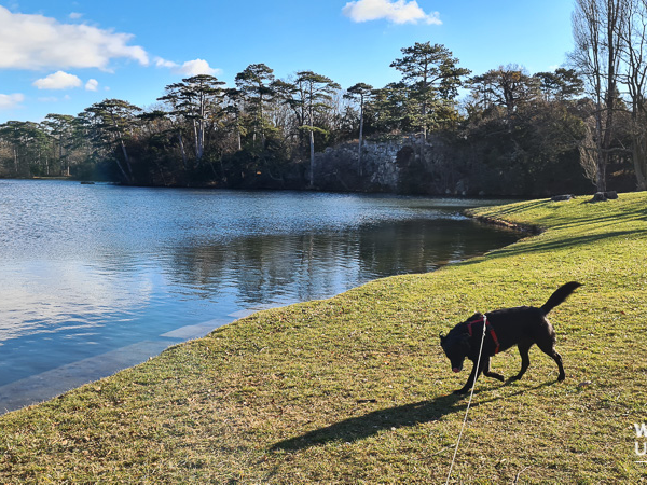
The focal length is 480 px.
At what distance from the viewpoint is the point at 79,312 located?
42.5 ft

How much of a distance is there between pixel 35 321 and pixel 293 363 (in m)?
7.80

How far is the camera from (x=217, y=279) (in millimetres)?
17104

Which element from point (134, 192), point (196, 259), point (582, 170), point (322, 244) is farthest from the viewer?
point (134, 192)

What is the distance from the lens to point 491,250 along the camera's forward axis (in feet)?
70.6

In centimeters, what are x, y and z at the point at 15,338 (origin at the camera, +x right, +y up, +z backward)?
(-677, -213, -1091)

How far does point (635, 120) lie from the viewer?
114 ft

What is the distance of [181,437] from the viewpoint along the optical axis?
5.73 metres

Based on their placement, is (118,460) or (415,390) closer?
(118,460)

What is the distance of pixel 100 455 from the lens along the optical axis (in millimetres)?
5442

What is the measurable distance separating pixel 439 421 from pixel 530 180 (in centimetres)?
6711

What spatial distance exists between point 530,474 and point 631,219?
23.5m

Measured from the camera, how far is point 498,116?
70.4 m

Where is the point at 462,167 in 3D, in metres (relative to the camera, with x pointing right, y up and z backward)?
(21.01, 11.34, -72.71)

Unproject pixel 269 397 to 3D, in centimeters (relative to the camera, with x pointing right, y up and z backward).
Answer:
(-75, -214, -671)

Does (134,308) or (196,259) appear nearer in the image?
(134,308)

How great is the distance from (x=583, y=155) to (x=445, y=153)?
30.2 metres

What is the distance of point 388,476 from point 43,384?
665cm

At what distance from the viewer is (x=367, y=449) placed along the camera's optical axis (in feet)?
16.7

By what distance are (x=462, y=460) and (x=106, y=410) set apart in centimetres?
462

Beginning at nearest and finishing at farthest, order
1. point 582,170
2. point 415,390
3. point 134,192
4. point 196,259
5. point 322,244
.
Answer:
point 415,390 < point 196,259 < point 322,244 < point 582,170 < point 134,192

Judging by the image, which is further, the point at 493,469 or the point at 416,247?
the point at 416,247

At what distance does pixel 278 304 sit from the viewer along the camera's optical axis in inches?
541
